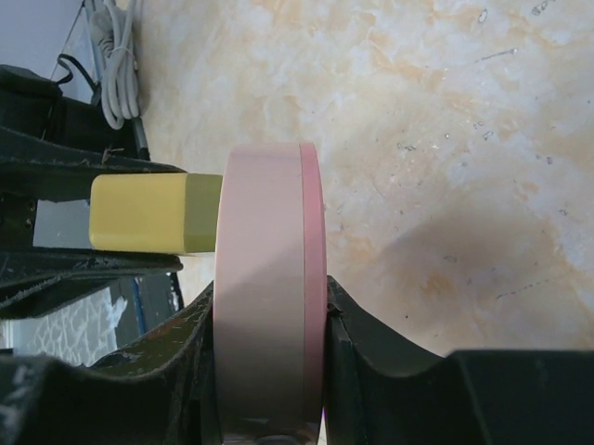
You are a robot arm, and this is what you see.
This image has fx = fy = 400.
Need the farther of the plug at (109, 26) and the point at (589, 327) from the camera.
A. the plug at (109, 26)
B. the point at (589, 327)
A. the plug at (109, 26)
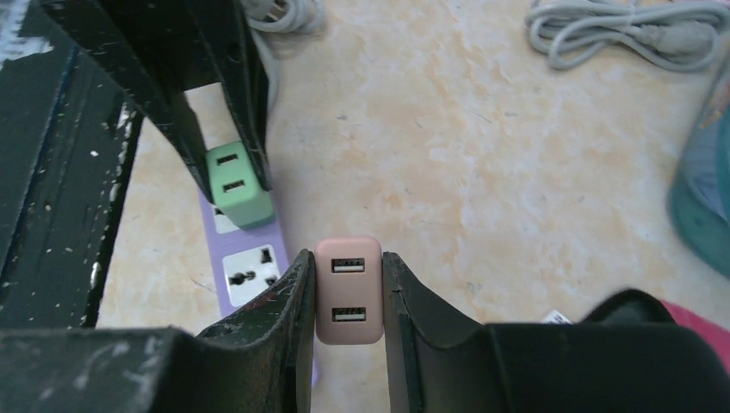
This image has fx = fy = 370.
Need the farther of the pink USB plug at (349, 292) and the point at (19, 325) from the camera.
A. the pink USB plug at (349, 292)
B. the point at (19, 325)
B. the point at (19, 325)
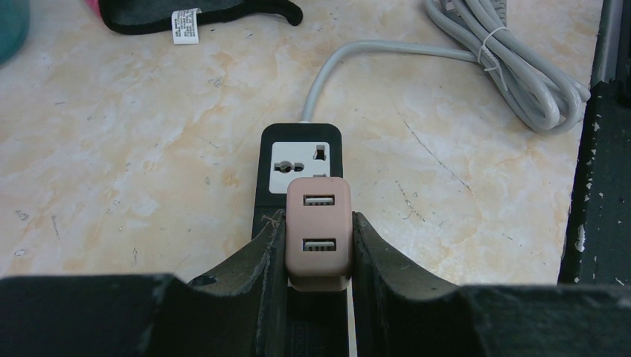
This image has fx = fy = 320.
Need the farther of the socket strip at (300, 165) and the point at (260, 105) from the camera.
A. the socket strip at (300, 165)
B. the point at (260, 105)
B. the point at (260, 105)
